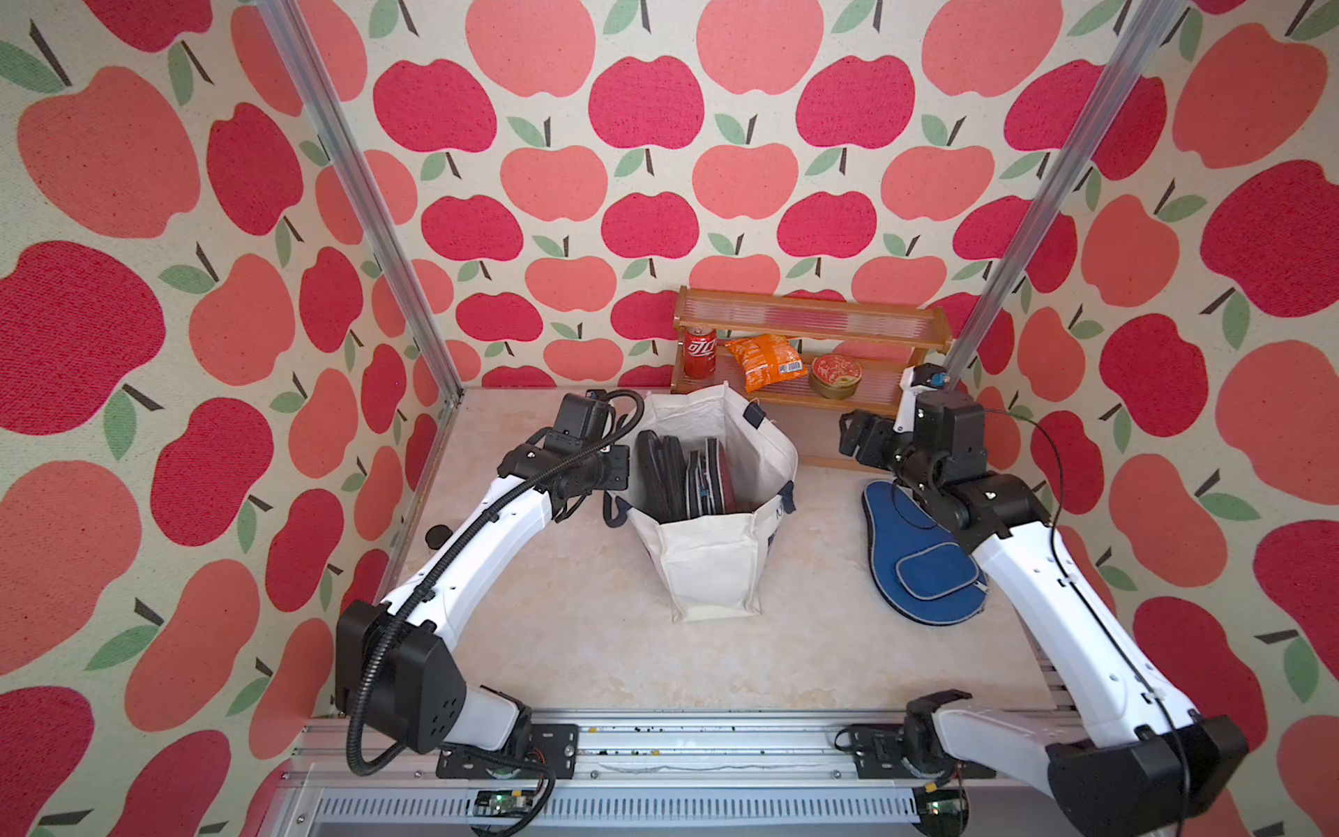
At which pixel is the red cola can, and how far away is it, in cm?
(700, 342), 96.4 cm
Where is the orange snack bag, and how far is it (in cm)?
(769, 360), 101.3 cm
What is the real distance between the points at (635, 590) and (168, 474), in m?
0.653
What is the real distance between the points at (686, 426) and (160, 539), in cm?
71.9
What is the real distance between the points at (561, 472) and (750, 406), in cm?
39.8
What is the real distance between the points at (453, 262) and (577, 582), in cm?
66.6
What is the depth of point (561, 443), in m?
0.626
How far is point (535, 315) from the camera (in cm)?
111.3
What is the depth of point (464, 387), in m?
1.270
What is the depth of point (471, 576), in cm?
46.6
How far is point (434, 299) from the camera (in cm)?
108.5
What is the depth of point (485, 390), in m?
1.267
